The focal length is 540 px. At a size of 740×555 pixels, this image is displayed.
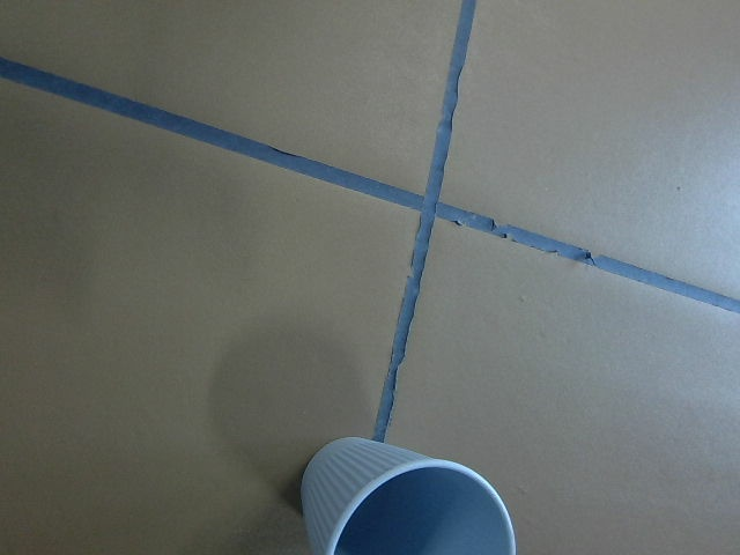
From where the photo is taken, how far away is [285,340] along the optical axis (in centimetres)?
30.9

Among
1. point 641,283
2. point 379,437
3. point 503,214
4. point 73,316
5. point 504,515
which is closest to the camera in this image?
point 504,515

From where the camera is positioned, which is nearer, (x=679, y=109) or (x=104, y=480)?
(x=104, y=480)

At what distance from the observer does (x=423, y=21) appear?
1.145ft

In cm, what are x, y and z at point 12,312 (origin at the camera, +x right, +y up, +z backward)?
(-17.8, -1.6, -26.6)

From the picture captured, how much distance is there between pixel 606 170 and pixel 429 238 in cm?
15.3

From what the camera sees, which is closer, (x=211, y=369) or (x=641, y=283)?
(x=211, y=369)

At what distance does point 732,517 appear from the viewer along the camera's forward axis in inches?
16.38

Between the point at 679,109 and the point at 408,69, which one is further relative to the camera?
the point at 679,109

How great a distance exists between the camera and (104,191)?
28.2 centimetres

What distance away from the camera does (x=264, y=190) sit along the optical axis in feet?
1.015

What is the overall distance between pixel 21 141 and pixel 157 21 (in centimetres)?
9.7

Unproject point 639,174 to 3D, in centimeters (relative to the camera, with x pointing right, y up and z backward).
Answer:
(20.2, 8.0, -40.2)

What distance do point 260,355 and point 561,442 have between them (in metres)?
0.213

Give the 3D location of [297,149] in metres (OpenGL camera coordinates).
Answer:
(-0.043, 0.077, -0.317)

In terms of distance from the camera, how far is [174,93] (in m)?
0.296

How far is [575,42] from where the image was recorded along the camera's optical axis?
15.29 inches

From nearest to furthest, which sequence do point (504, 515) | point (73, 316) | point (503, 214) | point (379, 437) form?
1. point (504, 515)
2. point (73, 316)
3. point (379, 437)
4. point (503, 214)

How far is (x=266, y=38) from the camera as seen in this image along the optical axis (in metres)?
0.314

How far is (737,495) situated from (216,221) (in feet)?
1.445

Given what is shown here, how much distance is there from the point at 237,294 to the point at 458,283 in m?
0.139

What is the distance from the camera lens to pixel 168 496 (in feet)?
0.934

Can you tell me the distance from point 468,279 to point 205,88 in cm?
19.6
